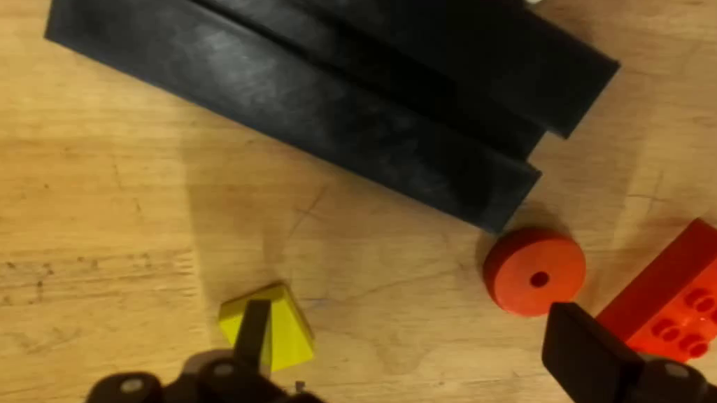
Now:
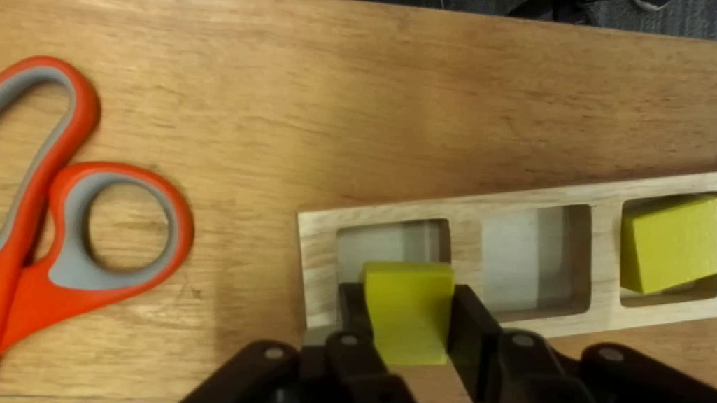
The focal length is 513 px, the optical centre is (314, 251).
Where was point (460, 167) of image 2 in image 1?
out of view
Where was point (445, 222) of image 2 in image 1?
out of view
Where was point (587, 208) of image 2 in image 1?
out of view
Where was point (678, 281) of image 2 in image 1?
out of view
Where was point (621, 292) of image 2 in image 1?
out of view
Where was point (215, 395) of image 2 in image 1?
on the gripper
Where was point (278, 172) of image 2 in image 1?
out of view
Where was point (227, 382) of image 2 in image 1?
on the gripper
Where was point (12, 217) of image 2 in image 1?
out of view
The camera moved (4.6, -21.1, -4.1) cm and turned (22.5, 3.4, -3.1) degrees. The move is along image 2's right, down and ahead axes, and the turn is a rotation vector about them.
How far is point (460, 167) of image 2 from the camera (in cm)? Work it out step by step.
Match in image 1: out of view, so can't triangulate
Depth by eye ≈ 17.9 cm
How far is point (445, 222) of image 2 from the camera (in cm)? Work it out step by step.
Match in image 1: out of view, so can't triangulate
Depth by eye ≈ 17.6 cm
